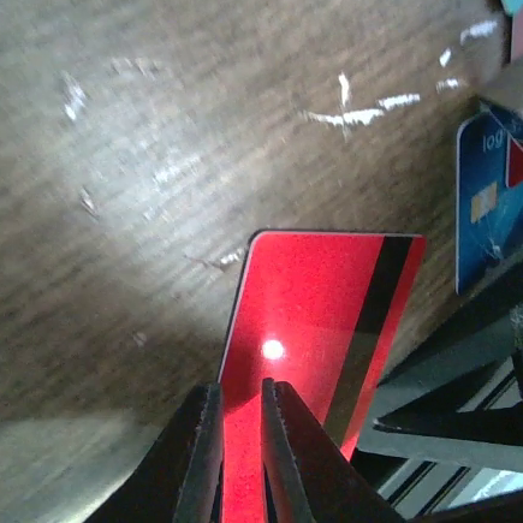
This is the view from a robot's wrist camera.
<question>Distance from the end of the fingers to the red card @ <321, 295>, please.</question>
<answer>2.9 cm</answer>
